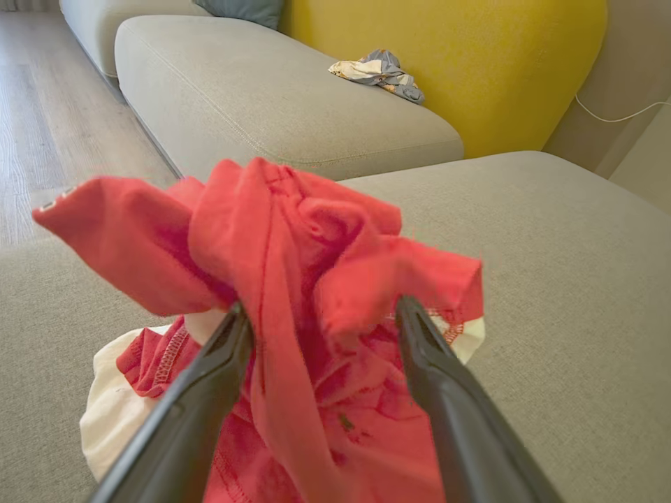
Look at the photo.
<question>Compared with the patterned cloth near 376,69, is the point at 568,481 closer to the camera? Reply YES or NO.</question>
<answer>YES</answer>
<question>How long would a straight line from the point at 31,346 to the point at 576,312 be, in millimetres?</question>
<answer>That's roughly 481 millimetres.</answer>
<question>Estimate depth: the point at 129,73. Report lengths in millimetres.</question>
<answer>1066 millimetres from the camera.</answer>
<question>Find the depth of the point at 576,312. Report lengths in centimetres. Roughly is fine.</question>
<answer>36 centimetres, roughly.</answer>
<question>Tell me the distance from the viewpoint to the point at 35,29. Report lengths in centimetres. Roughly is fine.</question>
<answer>Its depth is about 193 centimetres.</answer>
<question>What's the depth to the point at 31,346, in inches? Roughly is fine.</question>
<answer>Depth: 9 inches.</answer>
